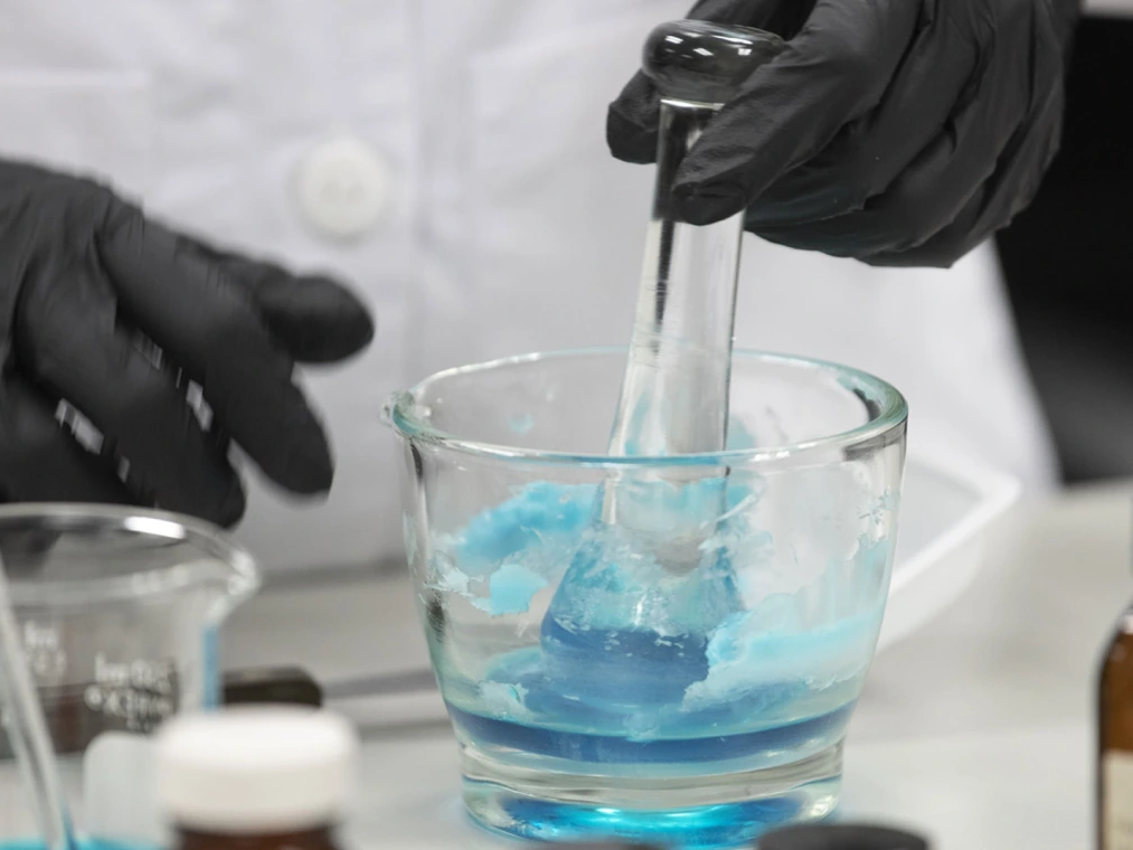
measured depth of the glass pestle near (662,413) = 51.5cm
est. length of the glass pestle near (662,413) = 14.5cm
